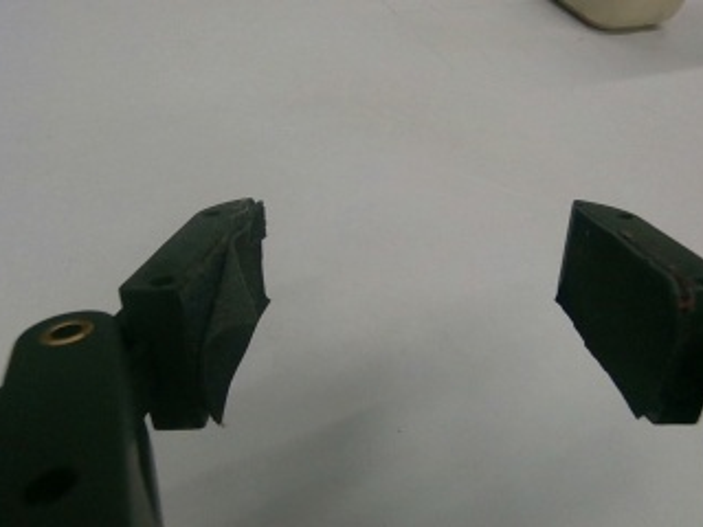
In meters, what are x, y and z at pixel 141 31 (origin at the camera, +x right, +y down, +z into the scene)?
(-0.106, -0.118, 0.250)

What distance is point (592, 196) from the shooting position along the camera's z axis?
20.3 centimetres

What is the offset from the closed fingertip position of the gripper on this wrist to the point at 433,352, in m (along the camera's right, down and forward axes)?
(0.013, 0.032, 0.040)

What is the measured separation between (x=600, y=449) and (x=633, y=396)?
61 mm

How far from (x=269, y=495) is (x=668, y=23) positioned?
0.419 metres

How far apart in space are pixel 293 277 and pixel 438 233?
0.058 metres

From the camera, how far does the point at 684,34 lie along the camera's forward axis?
333mm

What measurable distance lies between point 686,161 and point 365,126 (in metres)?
0.164

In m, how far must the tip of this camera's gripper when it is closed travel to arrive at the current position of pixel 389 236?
0.070

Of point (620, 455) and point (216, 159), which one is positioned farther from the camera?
point (216, 159)

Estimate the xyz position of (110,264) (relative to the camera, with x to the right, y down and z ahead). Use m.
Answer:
(-0.076, 0.000, 0.157)

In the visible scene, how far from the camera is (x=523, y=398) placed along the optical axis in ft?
0.458

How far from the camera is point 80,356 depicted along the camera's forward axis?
0.070 m

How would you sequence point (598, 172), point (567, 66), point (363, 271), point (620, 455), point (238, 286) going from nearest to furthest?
1. point (238, 286)
2. point (620, 455)
3. point (363, 271)
4. point (598, 172)
5. point (567, 66)

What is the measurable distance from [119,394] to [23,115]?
0.606 ft

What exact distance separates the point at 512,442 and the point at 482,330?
3.7 centimetres

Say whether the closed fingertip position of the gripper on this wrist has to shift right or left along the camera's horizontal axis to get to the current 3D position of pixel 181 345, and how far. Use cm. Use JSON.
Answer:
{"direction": "left", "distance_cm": 4.1}

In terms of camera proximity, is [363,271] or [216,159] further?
[216,159]

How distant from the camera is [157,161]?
189mm

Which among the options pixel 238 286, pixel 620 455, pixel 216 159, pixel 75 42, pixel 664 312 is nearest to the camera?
pixel 664 312

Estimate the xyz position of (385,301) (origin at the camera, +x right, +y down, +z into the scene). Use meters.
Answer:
(0.012, 0.013, 0.158)

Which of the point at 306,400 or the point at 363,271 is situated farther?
the point at 363,271

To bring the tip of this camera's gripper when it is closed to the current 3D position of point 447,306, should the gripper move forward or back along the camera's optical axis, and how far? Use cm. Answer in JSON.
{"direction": "forward", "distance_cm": 5.2}

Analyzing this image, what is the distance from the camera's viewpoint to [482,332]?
0.153 meters

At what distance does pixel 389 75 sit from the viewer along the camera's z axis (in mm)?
248

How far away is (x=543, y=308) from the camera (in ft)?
0.531

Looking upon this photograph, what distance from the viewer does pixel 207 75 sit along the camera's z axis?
23.1cm
